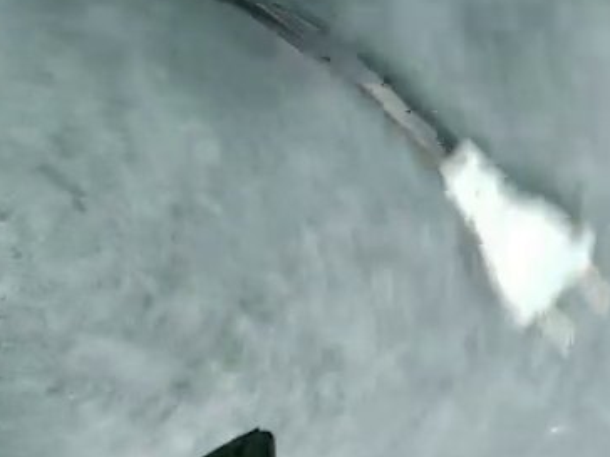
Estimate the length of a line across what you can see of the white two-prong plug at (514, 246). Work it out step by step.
True size ≈ 2.4 cm
Edges: (484, 263), (568, 218)
Size in the image = sqrt((568 - 484)^2 + (263 - 218)^2) = 95 px
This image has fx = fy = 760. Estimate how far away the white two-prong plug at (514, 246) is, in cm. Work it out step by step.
Distance from the camera = focal length * true size / size in the image = 760 * 2.4 / 95 = 19.2 cm
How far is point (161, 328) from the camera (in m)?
0.187
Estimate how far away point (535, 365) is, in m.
0.207
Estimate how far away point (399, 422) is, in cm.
20.7
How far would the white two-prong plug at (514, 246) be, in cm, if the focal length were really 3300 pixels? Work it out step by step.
Distance from the camera = focal length * true size / size in the image = 3300 * 2.4 / 95 = 83.4 cm
